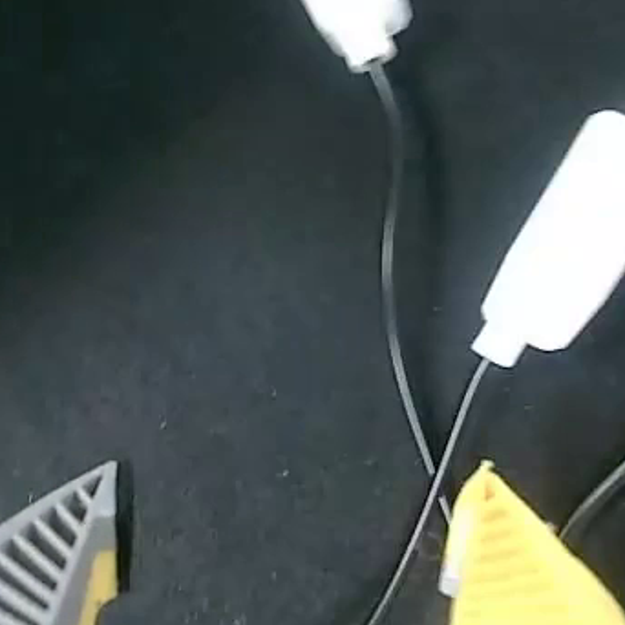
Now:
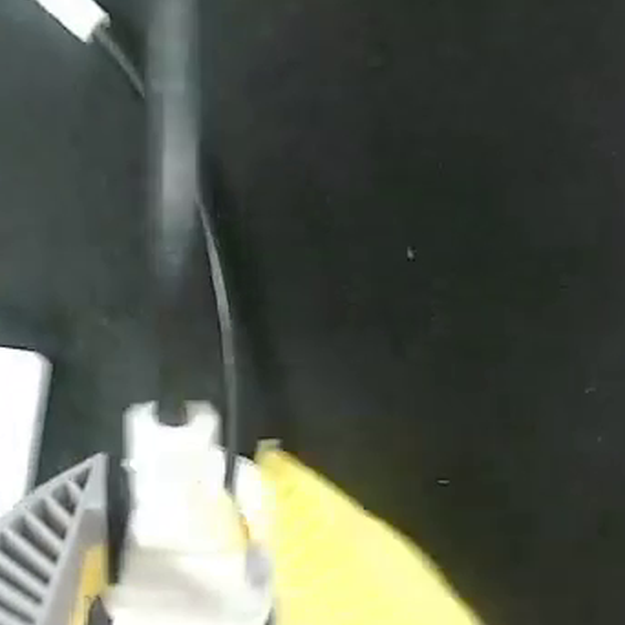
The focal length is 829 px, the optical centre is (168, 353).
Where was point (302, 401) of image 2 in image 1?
out of view
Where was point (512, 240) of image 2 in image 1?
out of view
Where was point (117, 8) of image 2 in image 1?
out of view
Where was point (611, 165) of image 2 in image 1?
out of view
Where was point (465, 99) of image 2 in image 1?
out of view
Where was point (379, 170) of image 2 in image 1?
out of view
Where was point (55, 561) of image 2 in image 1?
on the gripper
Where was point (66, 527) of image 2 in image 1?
on the gripper
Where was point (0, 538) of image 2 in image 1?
on the gripper
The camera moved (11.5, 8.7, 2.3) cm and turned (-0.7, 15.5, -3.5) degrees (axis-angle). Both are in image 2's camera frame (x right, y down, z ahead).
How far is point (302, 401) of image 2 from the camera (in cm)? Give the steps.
Match in image 1: out of view, so can't triangulate
Depth ≈ 19.5 cm
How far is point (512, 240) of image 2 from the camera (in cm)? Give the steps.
Match in image 1: out of view, so can't triangulate
Depth ≈ 19.6 cm
